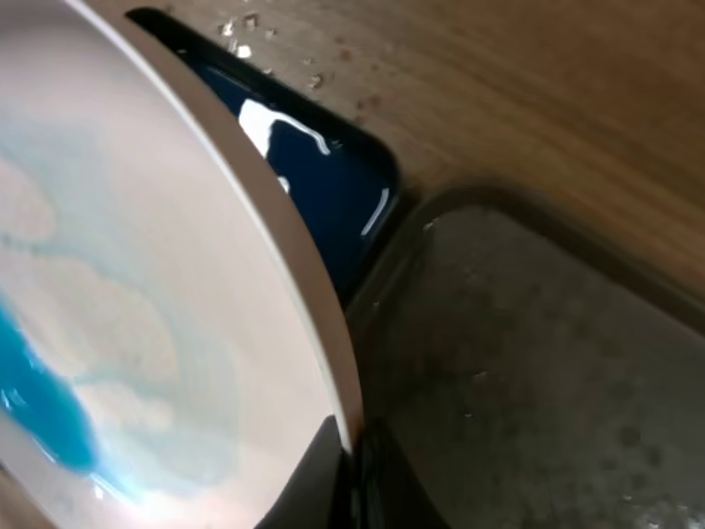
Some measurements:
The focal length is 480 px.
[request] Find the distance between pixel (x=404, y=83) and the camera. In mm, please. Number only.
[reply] 277
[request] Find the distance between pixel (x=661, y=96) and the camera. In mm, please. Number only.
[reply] 257
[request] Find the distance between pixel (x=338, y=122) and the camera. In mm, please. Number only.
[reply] 273
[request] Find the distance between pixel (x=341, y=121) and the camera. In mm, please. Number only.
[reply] 273
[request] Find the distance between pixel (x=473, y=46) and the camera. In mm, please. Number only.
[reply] 271
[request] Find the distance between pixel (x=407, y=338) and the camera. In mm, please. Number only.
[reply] 273
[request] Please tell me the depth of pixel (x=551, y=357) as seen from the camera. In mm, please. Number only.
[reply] 262
